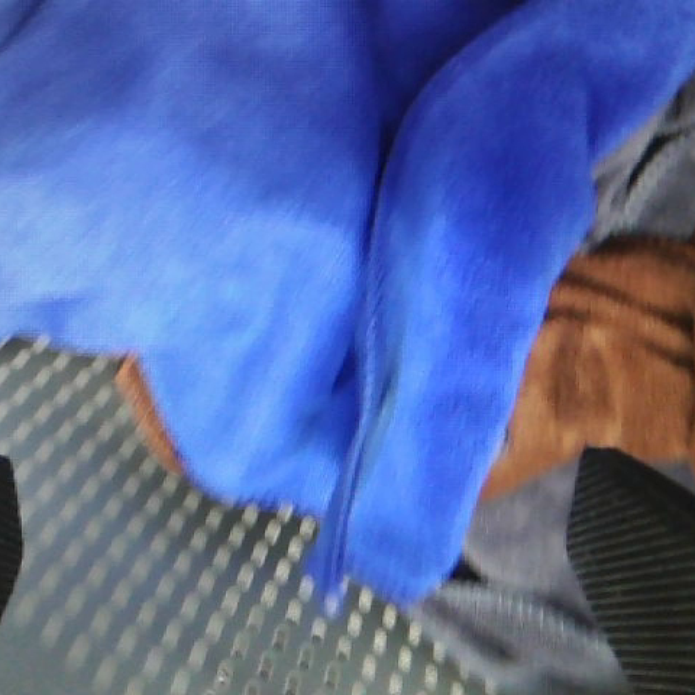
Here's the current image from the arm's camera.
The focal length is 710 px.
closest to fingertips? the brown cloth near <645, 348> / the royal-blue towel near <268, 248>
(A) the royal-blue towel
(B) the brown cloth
A
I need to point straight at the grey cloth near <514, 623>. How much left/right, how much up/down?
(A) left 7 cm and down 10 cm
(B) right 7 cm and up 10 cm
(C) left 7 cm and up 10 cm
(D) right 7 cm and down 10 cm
D
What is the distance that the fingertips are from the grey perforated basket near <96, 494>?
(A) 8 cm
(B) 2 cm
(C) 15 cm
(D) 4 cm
C
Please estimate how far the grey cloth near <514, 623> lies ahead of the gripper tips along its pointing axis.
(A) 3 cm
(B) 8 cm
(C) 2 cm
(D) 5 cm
B
